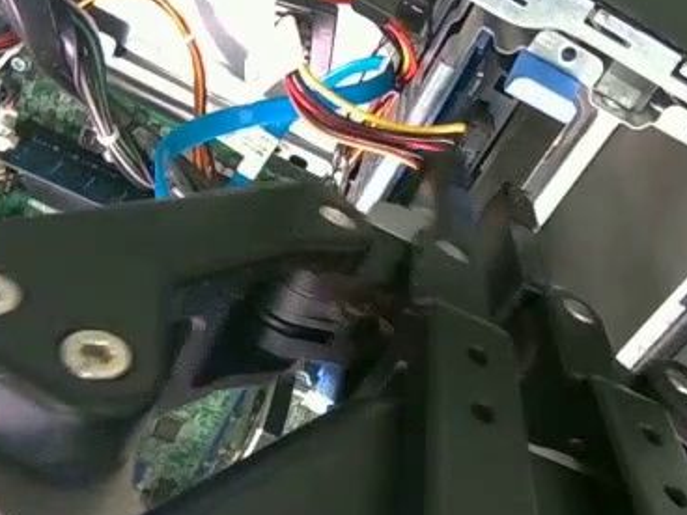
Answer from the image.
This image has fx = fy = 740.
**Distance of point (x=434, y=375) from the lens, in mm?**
Roughly 83 millimeters

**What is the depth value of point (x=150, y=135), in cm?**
Roughly 28.6 centimeters

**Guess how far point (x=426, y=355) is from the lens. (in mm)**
Roughly 87 millimeters

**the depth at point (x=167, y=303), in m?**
Roughly 0.081 meters

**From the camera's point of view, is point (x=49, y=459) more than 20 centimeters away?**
No

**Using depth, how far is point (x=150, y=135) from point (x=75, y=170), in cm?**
Roughly 7.1 centimeters

